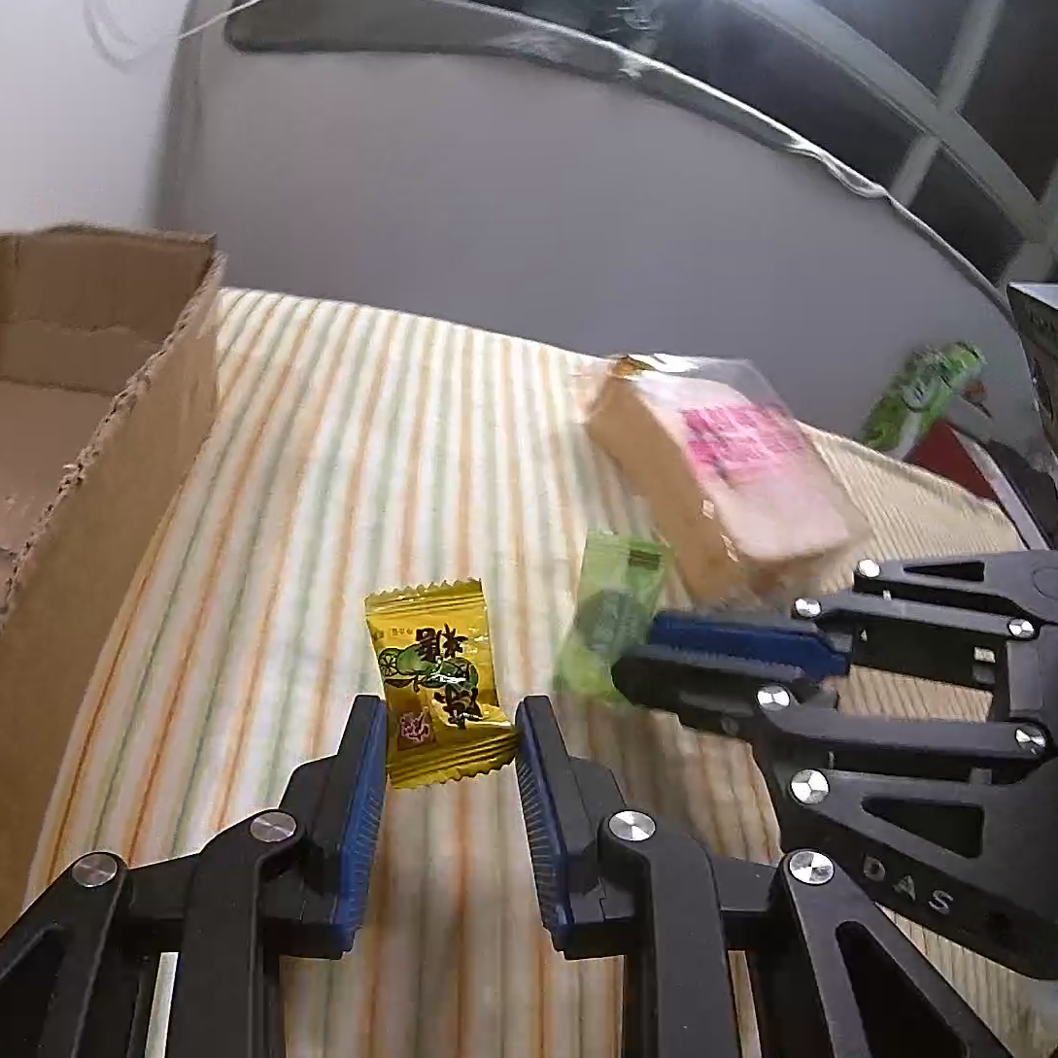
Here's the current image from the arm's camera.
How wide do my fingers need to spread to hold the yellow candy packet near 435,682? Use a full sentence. The true width of the yellow candy packet near 435,682 is 2.4 centimetres.
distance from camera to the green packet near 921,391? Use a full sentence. The depth of the green packet near 921,391 is 71.7 centimetres.
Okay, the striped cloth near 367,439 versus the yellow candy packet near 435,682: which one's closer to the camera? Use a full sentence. Looking at the striped cloth near 367,439 and the yellow candy packet near 435,682, the camera sits closer to the yellow candy packet.
